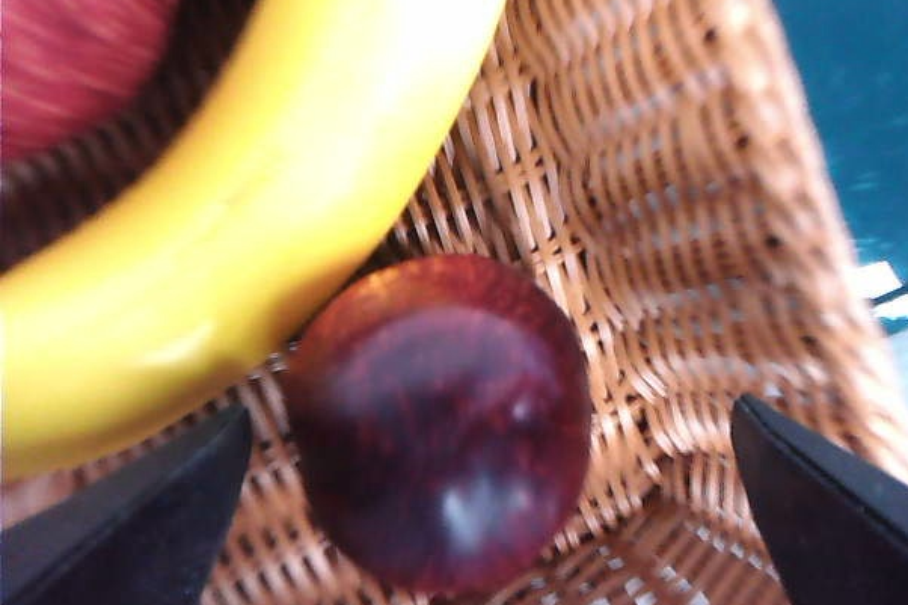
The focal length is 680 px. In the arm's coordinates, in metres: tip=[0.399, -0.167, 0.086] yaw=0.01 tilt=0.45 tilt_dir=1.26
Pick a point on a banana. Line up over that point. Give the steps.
Banana: at (273, 193)
Where the gripper would land: (499, 418)
Error right in the picture ≈ -0.040 m
Error up in the picture ≈ 0.040 m
Picture right, in the arm's axes = (cos(yaw), sin(yaw)) = (cos(0.01), sin(0.01)) = (1.000, 0.010)
Picture up, in the arm's axes = (-sin(yaw), cos(yaw)) = (-0.010, 1.000)
Move = error right × picture right + error up × picture up = -0.040 × (1.000, 0.010) + 0.040 × (-0.010, 1.000) = (-0.040, 0.040) m
New position = tip + move = (0.399, -0.167) + (-0.040, 0.040) = (0.359, -0.127) m
Length of the move = √((-0.040)² + 0.040²) = 0.057 m
Lined up before the move (within 0.02 m)? 0.057 ≥ 0.02, so no
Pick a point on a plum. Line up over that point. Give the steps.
Plum: at (439, 420)
Where the gripper would land: (499, 418)
Error right in the picture ≈ -0.012 m
Error up in the picture ≈ 0.002 m
Picture right, in the arm's axes = (cos(yaw), sin(yaw)) = (cos(0.01), sin(0.01)) = (1.000, 0.010)
Picture up, in the arm's axes = (-sin(yaw), cos(yaw)) = (-0.010, 1.000)
Move = error right × picture right + error up × picture up = -0.012 × (1.000, 0.010) + 0.002 × (-0.010, 1.000) = (-0.012, 0.002) m
New position = tip + move = (0.399, -0.167) + (-0.012, 0.002) = (0.387, -0.165) m
Length of the move = √((-0.012)² + 0.002²) = 0.012 m
Lined up before the move (within 0.02 m)? 0.012 < 0.02, so yes
